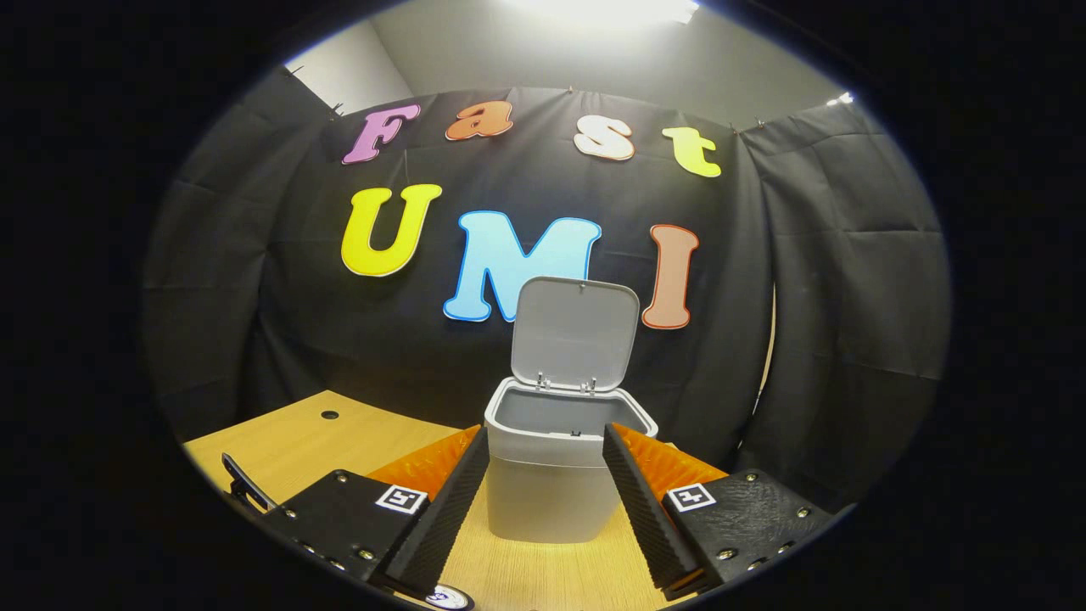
Input: I need the width of the lid.
1. 20 centimetres
2. 41 centimetres
3. 10 centimetres
4. 85 centimetres
Output: 1. 20 centimetres
